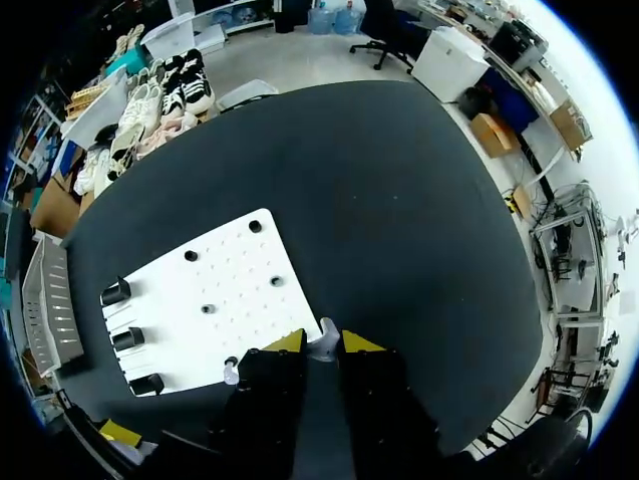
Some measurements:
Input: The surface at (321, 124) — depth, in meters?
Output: 0.269
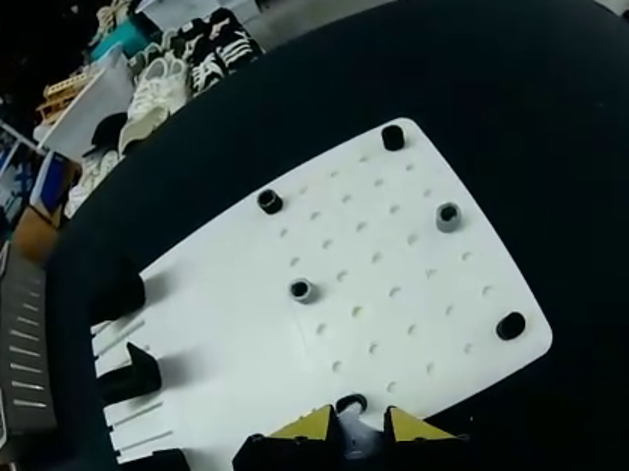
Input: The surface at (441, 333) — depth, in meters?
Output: 0.130
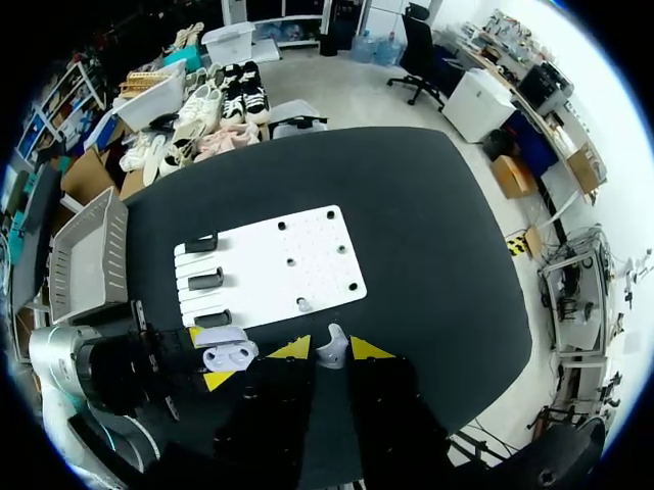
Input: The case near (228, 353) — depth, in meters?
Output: 0.156
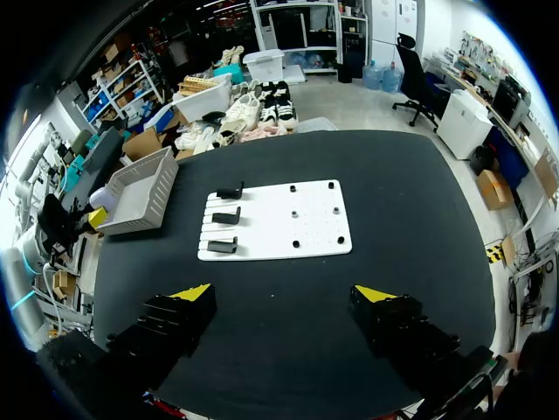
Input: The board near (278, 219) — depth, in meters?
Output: 0.356
